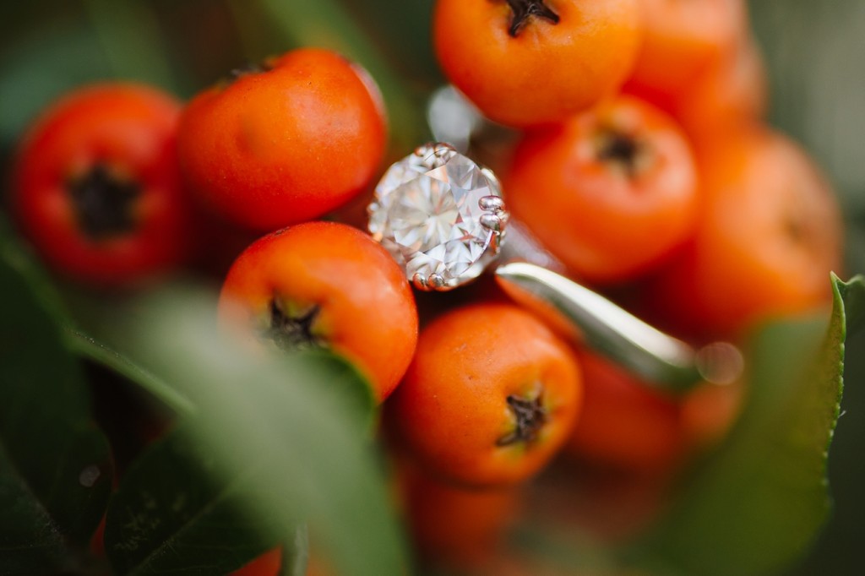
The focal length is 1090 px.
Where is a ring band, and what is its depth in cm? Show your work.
Pixel: (471, 238)
Edge pixels: (381, 181), (726, 383)
Size in pixels = √((726 − 381)² + (383 − 181)²) = 400 px
Actual size ≈ 1.9 cm
Depth = focal length × actual size / size in pixels = 1090 × 1.9 / 400 = 5.2 cm
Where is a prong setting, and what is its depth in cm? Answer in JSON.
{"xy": [439, 217], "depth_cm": 5.1}
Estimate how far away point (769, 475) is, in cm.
5.7
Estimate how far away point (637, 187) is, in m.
0.06
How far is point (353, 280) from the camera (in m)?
0.04
